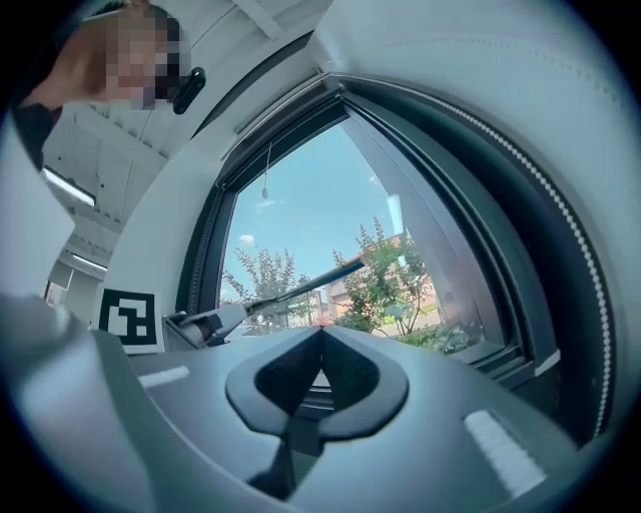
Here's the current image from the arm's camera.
Taking depth into account, pixel 255,180 and pixel 397,354 are 30.9 inches apart.
The scene depth at pixel 397,354 is 2.6 inches.
The distance of pixel 215,182 from pixel 383,115 is about 30.2 inches.
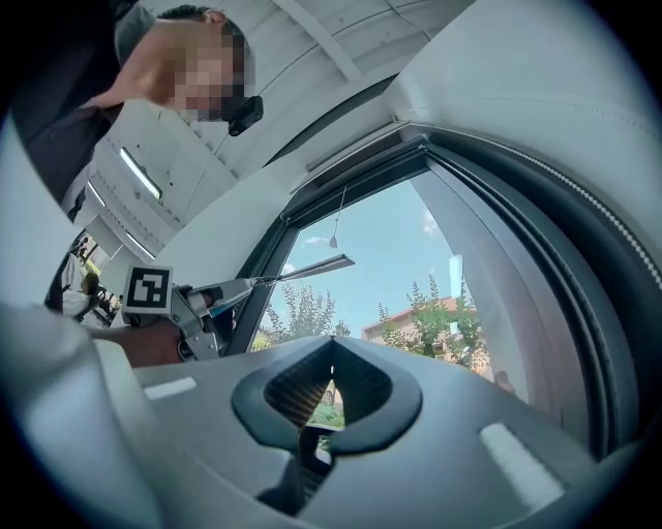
Taking depth into account, pixel 326,216 and pixel 330,211 are 1.9 inches apart.
The scene depth at pixel 437,128 is 13.1 inches.
The distance of pixel 414,145 from pixel 393,170 is about 4.5 inches.
